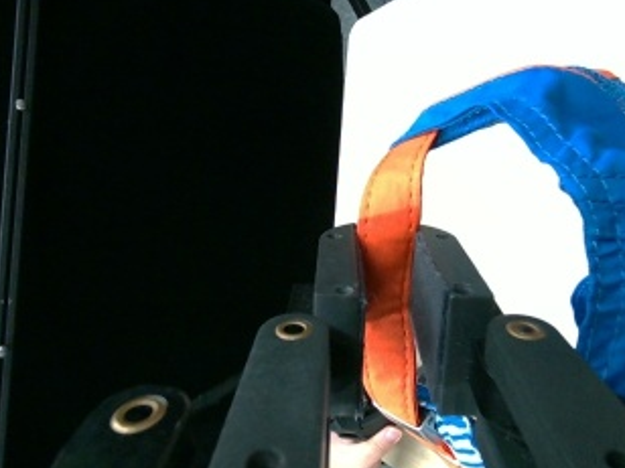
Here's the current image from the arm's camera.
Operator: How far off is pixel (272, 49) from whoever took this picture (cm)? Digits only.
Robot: 132.3
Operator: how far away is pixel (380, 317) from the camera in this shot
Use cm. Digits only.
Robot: 12.4
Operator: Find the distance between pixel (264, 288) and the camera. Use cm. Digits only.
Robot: 132.9
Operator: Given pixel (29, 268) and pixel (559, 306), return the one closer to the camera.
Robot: pixel (559, 306)
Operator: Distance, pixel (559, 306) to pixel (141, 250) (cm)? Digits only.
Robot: 101.7
